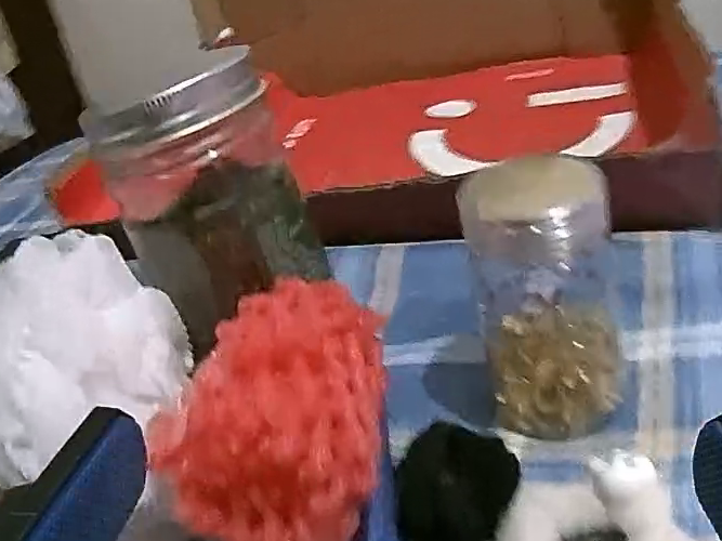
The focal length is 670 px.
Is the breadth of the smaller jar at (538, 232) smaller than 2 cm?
no
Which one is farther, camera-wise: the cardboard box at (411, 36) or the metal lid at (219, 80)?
Looks like the cardboard box.
